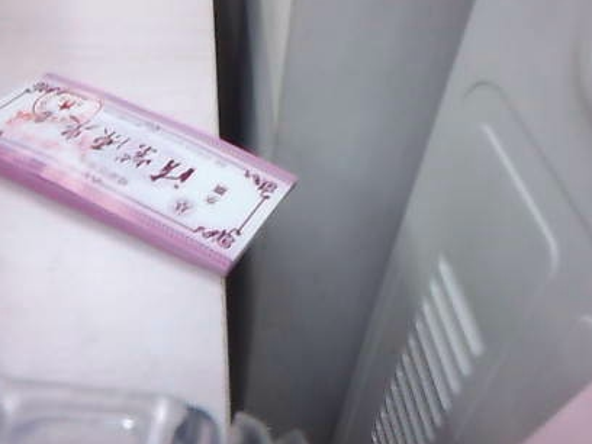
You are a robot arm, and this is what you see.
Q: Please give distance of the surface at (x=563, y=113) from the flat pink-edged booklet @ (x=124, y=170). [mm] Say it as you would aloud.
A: one hundred sixty-three millimetres
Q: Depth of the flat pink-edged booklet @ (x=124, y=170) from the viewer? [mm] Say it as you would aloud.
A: two hundred sixty-two millimetres
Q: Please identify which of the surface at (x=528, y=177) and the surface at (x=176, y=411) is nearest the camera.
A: the surface at (x=176, y=411)
